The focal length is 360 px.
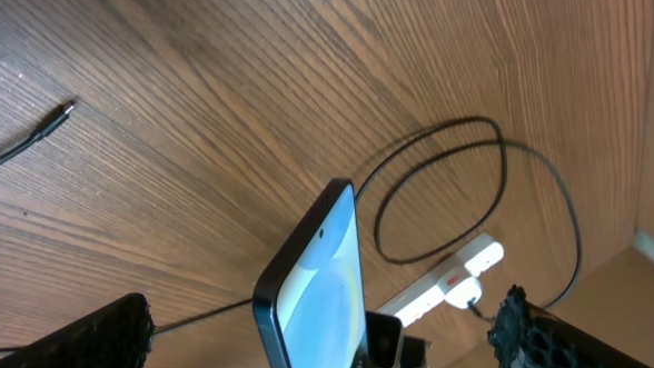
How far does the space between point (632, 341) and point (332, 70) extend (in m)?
0.786

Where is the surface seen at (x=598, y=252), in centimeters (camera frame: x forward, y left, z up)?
(71.2, -54.6, -13.8)

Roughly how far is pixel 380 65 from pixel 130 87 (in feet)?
0.629

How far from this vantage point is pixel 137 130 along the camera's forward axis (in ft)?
0.885

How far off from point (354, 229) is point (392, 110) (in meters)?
0.198

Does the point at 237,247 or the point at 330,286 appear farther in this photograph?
the point at 237,247

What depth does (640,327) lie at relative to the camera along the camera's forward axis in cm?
67.0

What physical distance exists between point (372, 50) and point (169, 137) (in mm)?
174

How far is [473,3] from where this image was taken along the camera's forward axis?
29.8 centimetres

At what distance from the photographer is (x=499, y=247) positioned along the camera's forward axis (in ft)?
1.679

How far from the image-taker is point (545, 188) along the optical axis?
1.653ft

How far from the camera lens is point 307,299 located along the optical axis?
0.402ft

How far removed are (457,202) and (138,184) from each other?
1.173 ft

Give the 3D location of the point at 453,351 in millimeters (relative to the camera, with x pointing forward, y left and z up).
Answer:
(777, -275, -366)

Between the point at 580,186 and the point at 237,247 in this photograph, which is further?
the point at 580,186

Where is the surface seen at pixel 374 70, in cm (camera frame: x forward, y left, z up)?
(30.5, -4.0, 9.6)

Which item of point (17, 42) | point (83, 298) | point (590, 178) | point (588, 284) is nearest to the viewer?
point (17, 42)

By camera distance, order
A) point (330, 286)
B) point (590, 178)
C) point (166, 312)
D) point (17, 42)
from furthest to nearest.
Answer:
1. point (590, 178)
2. point (166, 312)
3. point (17, 42)
4. point (330, 286)

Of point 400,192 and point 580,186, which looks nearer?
point 400,192

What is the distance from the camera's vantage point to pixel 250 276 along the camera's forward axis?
0.409 metres

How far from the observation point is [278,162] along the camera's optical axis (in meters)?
0.328

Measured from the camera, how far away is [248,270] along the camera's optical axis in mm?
402

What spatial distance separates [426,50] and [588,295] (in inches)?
28.26
